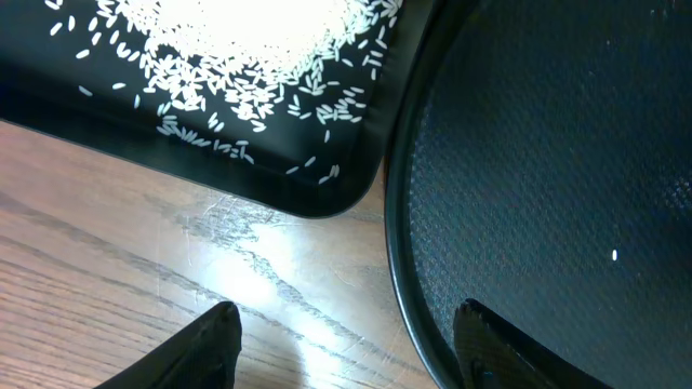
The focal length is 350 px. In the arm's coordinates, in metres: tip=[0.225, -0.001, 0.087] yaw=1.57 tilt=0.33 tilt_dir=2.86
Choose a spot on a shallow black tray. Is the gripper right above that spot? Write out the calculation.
Shallow black tray: at (314, 200)
Spot straight below the gripper: (328, 230)
Offset right in the picture ≈ -0.008 m
Offset up in the picture ≈ 0.020 m
Picture right, in the arm's axes = (cos(yaw), sin(yaw)) = (cos(1.57), sin(1.57)) = (0.001, 1.000)
Picture up, in the arm's axes = (-sin(yaw), cos(yaw)) = (-1.000, 0.001)
Move = offset right × picture right + offset up × picture up = -0.008 × (0.001, 1.000) + 0.020 × (-1.000, 0.001) = (-0.020, -0.008) m
Target = tip + move = (0.225, -0.001) + (-0.020, -0.008) = (0.205, -0.009) m
Length of the move = √((-0.020)² + (-0.008)²) = 0.022 m
Lined up (within 0.02 m)? 0.022 ≥ 0.02, so no
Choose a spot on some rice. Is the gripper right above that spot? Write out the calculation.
Rice: at (239, 43)
Spot straight below the gripper: (328, 230)
Offset right in the picture ≈ -0.042 m
Offset up in the picture ≈ 0.094 m
Picture right, in the arm's axes = (cos(yaw), sin(yaw)) = (cos(1.57), sin(1.57)) = (0.001, 1.000)
Picture up, in the arm's axes = (-sin(yaw), cos(yaw)) = (-1.000, 0.001)
Move = offset right × picture right + offset up × picture up = -0.042 × (0.001, 1.000) + 0.094 × (-1.000, 0.001) = (-0.094, -0.042) m
Target = tip + move = (0.225, -0.001) + (-0.094, -0.042) = (0.131, -0.043) m
Length of the move = √((-0.094)² + (-0.042)²) = 0.103 m
Lined up (within 0.02 m)? 0.103 ≥ 0.02, so no
